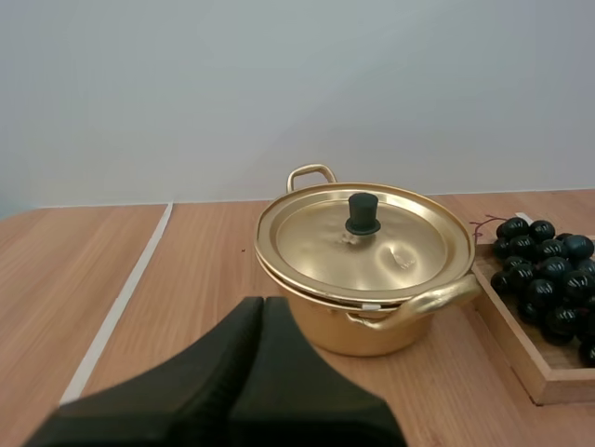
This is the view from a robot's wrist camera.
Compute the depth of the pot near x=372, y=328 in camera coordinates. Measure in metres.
Approximately 0.224 metres.

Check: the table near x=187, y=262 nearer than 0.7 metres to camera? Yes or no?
Yes.

